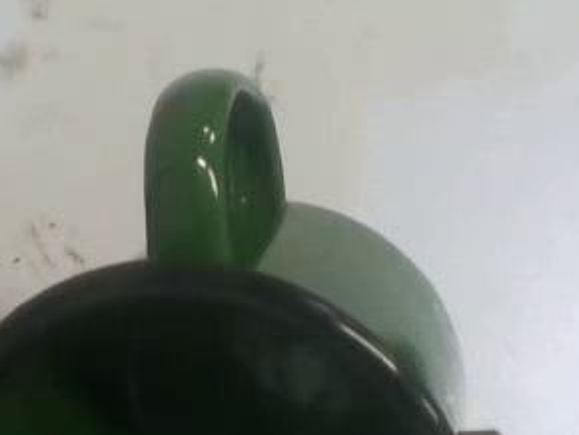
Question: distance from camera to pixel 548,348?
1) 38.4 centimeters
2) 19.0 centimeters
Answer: 1

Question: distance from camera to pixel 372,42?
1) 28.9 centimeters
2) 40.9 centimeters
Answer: 2

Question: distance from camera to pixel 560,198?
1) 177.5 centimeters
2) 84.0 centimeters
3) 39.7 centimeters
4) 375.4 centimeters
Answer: 3

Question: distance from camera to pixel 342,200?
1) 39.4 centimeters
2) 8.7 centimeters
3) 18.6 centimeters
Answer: 1

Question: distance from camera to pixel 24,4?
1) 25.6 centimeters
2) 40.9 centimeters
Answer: 2

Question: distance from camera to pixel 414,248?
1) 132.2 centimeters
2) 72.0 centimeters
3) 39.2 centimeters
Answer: 3

